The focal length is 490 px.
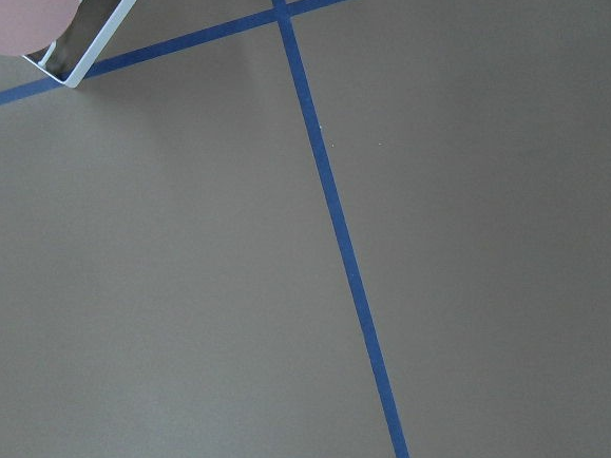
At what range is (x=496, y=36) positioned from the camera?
0.36m

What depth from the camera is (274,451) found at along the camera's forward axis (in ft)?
1.25

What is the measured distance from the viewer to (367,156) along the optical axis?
371mm

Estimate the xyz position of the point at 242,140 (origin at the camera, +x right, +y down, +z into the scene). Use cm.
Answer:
(-4.8, -6.7, 37.4)

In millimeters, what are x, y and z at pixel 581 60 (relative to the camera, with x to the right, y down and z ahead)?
(203, -124, 362)

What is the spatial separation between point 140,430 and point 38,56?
0.982 ft

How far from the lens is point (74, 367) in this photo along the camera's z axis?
38.6 cm

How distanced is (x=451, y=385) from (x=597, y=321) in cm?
12.0

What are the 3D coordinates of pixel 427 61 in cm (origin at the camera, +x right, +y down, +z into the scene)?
(9.1, -12.4, 36.6)

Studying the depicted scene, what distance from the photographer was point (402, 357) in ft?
1.23

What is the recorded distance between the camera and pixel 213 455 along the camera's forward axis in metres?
0.38

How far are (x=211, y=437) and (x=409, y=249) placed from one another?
0.701 ft

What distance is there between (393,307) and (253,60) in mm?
215

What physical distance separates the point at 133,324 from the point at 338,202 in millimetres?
186

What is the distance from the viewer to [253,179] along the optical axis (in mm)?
375

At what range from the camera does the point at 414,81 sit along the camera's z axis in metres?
0.37

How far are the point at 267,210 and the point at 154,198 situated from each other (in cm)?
8.8

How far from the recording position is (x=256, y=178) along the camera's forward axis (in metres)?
0.38
